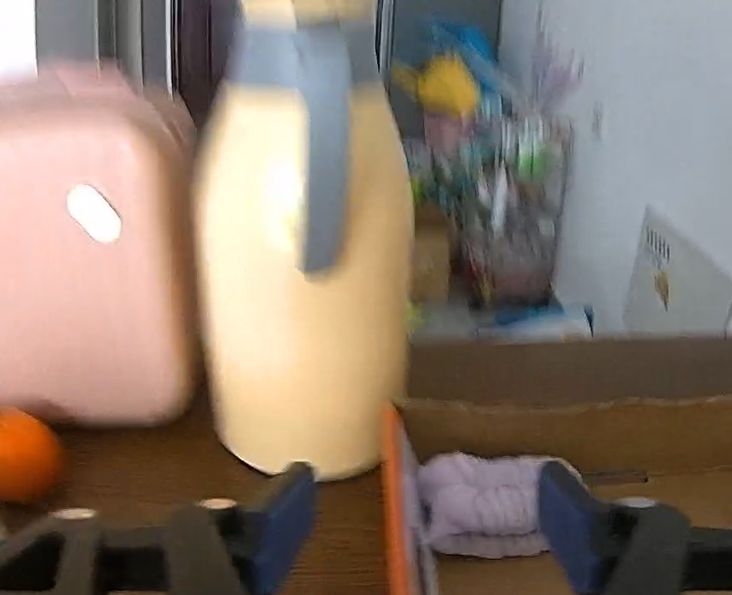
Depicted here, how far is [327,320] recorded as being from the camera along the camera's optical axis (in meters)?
0.380

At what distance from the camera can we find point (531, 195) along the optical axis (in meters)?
2.062

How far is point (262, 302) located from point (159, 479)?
160mm

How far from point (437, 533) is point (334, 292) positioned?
0.152 metres

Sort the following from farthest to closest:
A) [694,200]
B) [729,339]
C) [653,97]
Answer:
[653,97] > [694,200] > [729,339]

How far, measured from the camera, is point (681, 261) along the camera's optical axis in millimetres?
1339

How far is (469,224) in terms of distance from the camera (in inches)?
90.16

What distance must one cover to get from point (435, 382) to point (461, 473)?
0.172m

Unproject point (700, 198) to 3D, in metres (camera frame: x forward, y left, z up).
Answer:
(1.260, -0.728, 0.224)

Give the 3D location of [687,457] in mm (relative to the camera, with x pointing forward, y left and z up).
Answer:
(422, -237, -118)

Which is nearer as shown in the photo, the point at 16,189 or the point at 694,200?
the point at 16,189

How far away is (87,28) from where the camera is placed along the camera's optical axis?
2.828 meters

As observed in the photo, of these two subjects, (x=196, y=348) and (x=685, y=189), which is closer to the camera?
(x=196, y=348)

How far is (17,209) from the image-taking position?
37.0cm

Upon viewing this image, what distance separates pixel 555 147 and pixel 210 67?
323.0 centimetres

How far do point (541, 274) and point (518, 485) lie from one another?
189.6 cm

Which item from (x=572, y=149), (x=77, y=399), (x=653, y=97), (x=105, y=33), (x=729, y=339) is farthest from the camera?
(x=105, y=33)

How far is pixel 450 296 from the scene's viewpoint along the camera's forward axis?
7.530ft

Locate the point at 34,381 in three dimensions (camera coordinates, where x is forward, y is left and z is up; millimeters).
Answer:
(430, 248, -60)

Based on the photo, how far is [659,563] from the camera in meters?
0.075

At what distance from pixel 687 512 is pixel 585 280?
158.1 cm

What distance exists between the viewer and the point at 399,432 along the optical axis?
0.388m
